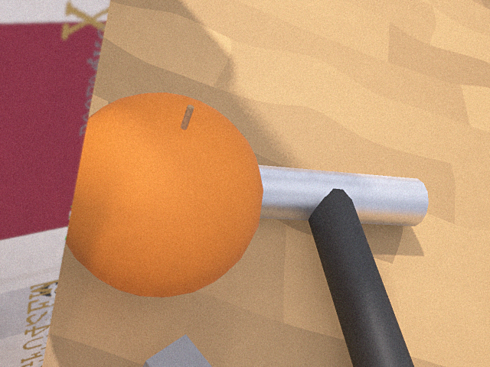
Operator: closer to camera: the spot at pixel [132, 292] or the hammer at [349, 246]?
Robot: the spot at pixel [132, 292]
Operator: closer to camera: the spot at pixel [46, 121] or the spot at pixel [130, 145]?
Robot: the spot at pixel [46, 121]
Operator: closer to camera: the spot at pixel [191, 324] or the spot at pixel [215, 76]?
Robot: the spot at pixel [191, 324]
